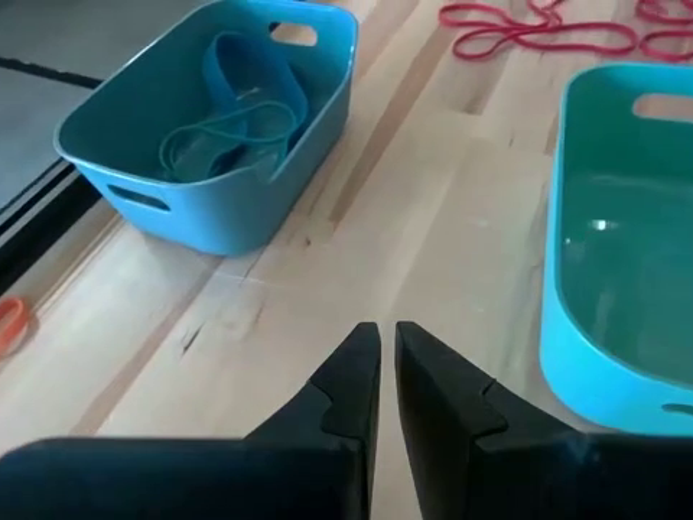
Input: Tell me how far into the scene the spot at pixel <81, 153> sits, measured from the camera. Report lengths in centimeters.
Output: about 21.8 centimetres
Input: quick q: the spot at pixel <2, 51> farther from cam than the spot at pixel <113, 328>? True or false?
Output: true
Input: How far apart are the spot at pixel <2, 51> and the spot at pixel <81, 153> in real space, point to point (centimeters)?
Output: about 274.5 centimetres
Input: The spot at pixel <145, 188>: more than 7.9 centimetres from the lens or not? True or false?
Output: true
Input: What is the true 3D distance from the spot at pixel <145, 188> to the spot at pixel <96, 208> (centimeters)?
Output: about 9.7 centimetres
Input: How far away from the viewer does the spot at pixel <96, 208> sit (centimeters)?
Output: about 26.5 centimetres
